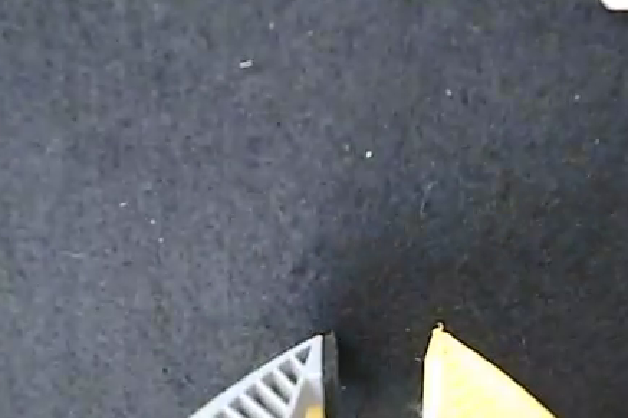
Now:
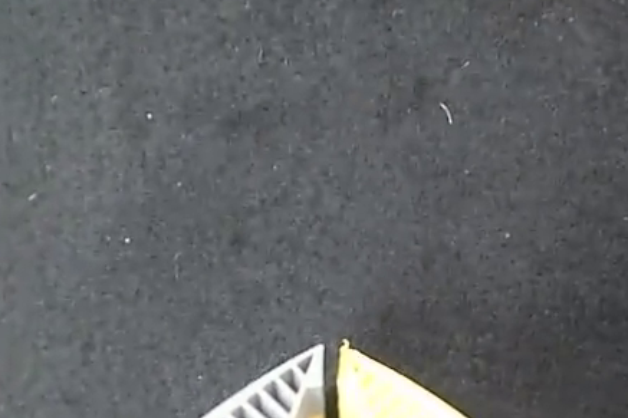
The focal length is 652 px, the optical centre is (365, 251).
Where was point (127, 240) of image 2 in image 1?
[364, 152]
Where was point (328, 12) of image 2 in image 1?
out of view
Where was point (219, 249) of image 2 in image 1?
[480, 187]
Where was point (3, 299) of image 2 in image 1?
[196, 191]
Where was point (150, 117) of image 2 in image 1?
out of view
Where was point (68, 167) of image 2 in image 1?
[299, 35]
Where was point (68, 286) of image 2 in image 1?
[281, 193]
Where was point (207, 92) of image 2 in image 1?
out of view
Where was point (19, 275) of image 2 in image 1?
[219, 165]
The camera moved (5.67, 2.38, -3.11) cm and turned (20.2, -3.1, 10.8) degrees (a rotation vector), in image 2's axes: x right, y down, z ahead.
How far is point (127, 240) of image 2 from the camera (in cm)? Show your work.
In image 1: (364, 152)
Lens distortion: small
With the camera's turn undone = (364, 152) rotated by (-20.2, 3.1, -10.8) degrees = (403, 382)
Disparity in x = 403 - 127 = 276 px
Pixels from centre = 403 - 365 = 38 px
Depth = (focal length · move right - pixels from centre · move ahead) / disparity = (652 · 5.67 - 38 · (-3.11)) / 276 = (3696.84 - (-118.18)) / 276 = 3815.02 / 276 = 13.8 cm
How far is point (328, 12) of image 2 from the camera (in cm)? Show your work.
In image 1: out of view, so can't triangulate
Estimated depth ≈ 13.9 cm
